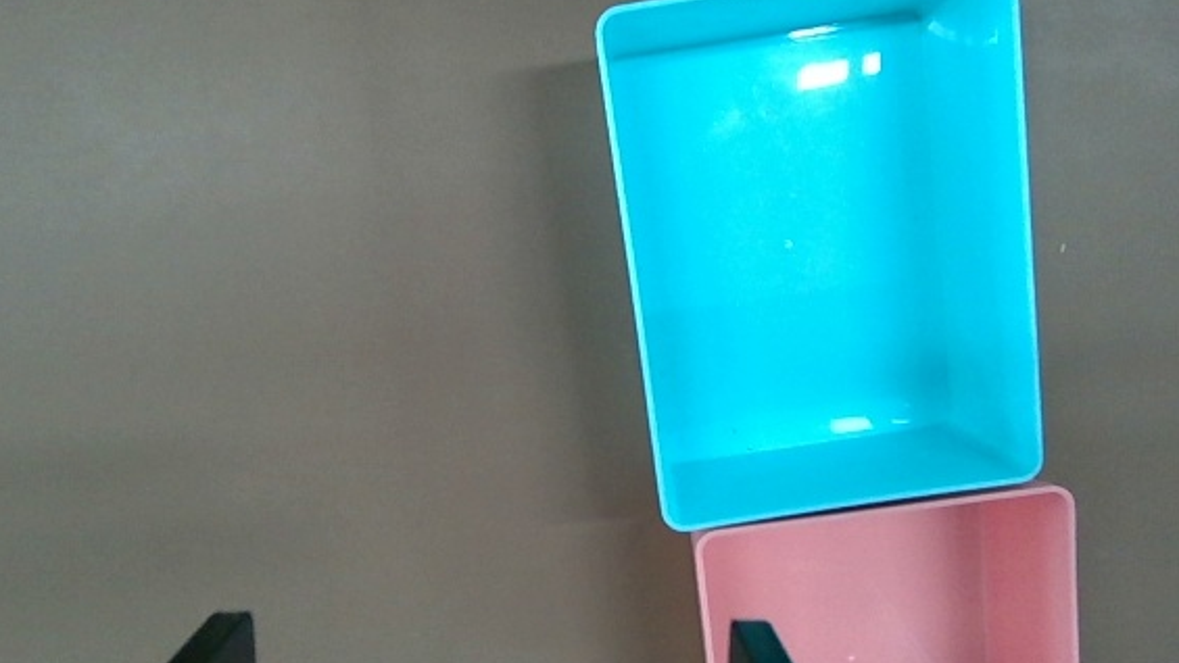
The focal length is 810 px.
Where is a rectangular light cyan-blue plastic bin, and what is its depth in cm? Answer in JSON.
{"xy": [823, 172], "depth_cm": 56.8}
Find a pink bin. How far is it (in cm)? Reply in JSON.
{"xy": [925, 616], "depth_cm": 61.1}
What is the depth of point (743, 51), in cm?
55.5
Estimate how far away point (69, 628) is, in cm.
62.6
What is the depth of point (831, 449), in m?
0.59
